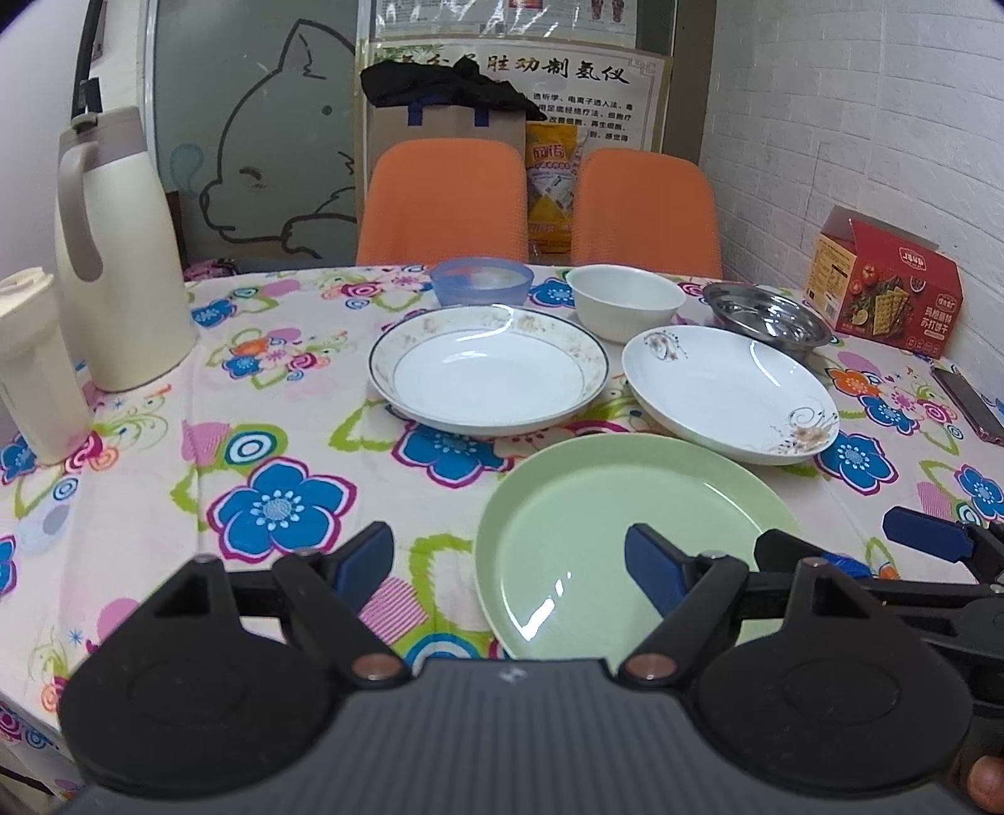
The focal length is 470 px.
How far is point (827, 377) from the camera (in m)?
0.40
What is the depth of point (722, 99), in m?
1.04
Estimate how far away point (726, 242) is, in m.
1.16
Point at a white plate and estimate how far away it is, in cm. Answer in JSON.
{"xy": [462, 369], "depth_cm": 35.5}
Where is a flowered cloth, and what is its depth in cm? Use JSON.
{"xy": [267, 448], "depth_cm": 27.3}
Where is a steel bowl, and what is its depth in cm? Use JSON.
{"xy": [754, 312], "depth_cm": 43.9}
